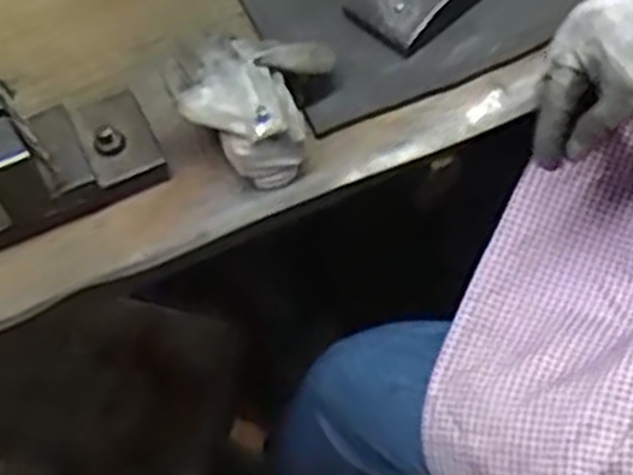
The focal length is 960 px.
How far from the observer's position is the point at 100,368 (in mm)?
959

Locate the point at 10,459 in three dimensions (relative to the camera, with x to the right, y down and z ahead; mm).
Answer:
(-282, 205, 945)

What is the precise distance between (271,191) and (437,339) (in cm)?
18.7

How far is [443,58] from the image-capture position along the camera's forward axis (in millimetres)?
607

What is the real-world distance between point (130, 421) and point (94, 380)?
0.054 meters

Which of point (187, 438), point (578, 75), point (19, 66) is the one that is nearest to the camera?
point (578, 75)

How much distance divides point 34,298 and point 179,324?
1.371 ft

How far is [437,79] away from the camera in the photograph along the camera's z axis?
60.5 cm

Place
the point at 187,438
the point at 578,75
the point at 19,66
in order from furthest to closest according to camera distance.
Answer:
the point at 187,438 > the point at 19,66 > the point at 578,75

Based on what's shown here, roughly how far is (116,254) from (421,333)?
23.6 centimetres

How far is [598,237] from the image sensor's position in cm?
64.8

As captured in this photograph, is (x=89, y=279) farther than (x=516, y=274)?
No

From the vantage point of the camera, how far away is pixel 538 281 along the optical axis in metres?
0.652

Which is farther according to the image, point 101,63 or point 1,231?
point 101,63

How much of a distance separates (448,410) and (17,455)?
488 millimetres

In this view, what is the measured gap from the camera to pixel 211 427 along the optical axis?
945mm

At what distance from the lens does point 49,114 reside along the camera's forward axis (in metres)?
0.576

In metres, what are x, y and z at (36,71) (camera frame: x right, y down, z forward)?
(-0.180, -0.108, 0.636)

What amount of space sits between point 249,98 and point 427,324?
0.242 metres

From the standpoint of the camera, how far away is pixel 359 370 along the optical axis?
26.90 inches

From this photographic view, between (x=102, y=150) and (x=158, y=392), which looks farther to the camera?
(x=158, y=392)

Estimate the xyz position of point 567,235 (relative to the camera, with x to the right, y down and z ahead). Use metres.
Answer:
(0.175, -0.001, 0.655)

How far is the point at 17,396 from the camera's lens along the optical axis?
934mm
